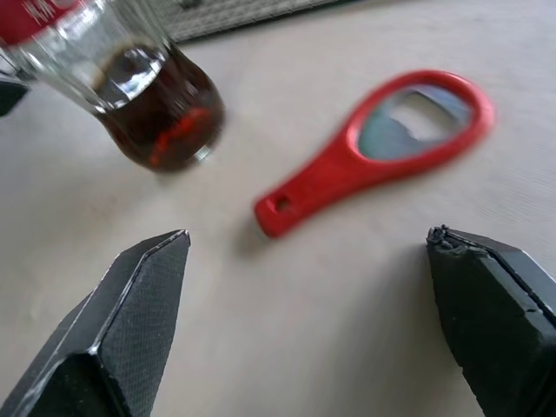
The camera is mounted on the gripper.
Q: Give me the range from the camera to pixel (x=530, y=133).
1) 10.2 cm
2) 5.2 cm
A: 1
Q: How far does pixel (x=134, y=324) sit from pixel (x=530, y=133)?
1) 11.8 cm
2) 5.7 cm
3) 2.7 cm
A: 1
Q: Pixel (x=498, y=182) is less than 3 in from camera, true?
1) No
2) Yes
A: 1
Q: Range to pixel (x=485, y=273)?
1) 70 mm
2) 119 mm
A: 1
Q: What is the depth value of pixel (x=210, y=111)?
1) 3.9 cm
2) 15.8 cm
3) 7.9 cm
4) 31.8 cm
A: 2
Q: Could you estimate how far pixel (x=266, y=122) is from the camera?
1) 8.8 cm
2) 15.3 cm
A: 2
